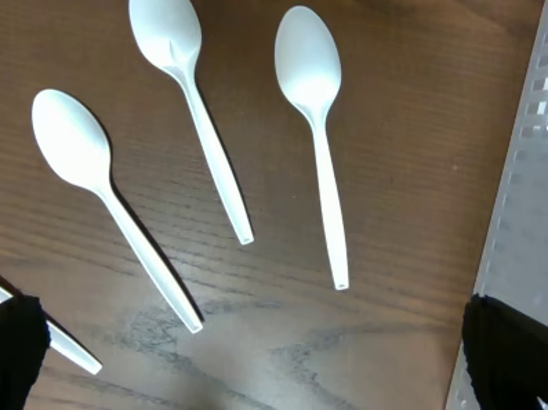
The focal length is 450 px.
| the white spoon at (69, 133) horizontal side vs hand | left |
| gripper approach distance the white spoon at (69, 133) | 17.0 cm |
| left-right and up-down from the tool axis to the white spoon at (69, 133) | left by 10.4 cm, then down by 2.7 cm |
